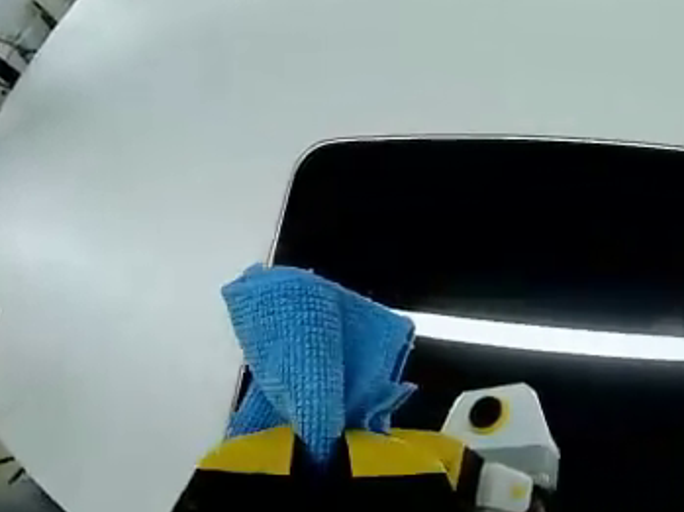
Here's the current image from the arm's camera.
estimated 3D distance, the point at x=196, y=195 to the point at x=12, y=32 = 494.1 centimeters
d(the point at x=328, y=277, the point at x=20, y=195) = 34.5 centimeters
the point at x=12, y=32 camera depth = 286.5 centimeters
